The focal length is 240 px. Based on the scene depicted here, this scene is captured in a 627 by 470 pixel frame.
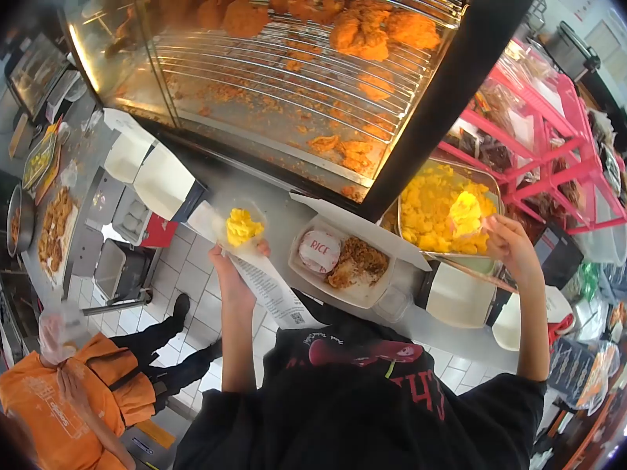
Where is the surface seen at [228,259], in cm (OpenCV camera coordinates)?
(-12.5, 3.6, 33.9)

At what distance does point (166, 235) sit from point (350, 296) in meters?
1.121

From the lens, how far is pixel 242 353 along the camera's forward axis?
33.7 cm

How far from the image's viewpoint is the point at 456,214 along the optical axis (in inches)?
11.73

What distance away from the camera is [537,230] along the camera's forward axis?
0.495 meters

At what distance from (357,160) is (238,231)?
0.222 metres

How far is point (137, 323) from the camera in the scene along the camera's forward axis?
1.359 metres

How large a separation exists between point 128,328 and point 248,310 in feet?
5.884

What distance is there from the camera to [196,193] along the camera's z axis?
1.624 ft

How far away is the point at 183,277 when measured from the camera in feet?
4.434

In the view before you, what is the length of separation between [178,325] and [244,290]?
4.330 ft

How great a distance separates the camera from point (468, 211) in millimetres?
285

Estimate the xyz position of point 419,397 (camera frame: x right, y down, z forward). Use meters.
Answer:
(0.116, 0.183, 0.205)

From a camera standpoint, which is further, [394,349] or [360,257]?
[360,257]

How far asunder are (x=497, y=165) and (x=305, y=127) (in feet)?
1.633

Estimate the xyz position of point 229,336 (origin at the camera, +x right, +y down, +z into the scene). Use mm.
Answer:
(-128, 156, 331)

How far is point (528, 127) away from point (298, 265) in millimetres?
673

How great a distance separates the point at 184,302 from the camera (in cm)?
136.6

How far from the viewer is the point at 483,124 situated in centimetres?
36.1
